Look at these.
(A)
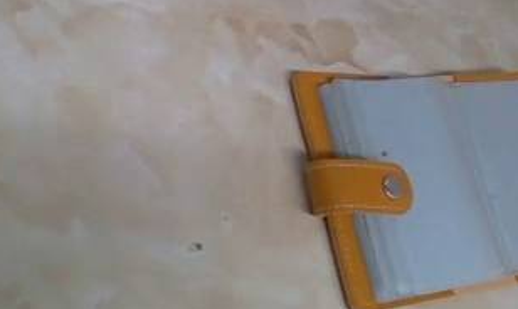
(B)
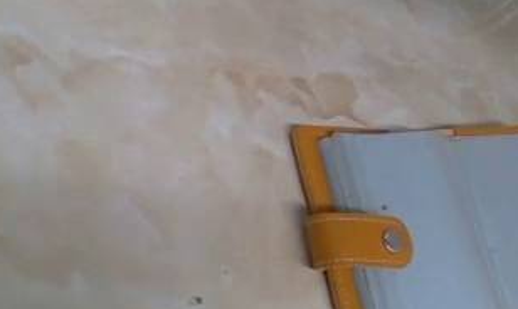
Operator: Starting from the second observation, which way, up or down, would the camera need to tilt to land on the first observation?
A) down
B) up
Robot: A
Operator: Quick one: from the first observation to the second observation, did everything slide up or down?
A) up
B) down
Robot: B
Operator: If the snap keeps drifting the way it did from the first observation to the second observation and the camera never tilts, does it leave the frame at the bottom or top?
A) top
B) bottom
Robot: B
